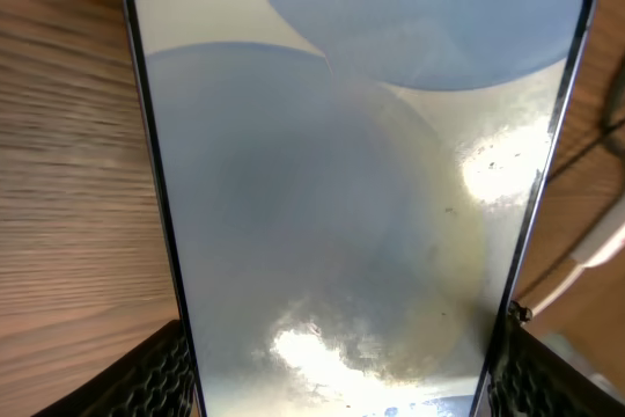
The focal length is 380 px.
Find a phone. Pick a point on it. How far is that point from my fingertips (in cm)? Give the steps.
Where the fingertips would meet: pixel (322, 342), depth ≈ 9.5 cm
Phone: pixel (354, 117), depth ≈ 6.9 cm
Forward = object depth − fingertip depth = 6.9 − 9.5 = -2.6 cm
Right of the fingertips ≈ 0.6 cm
Down from the fingertips ≈ -5.0 cm
Distance = √(forward² + right² + down²) = √((-2.6)² + 0.6² + (-5.0)²) = 5.7 cm
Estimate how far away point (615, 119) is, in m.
0.284
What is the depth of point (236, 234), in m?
0.078
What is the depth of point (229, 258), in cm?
8.0
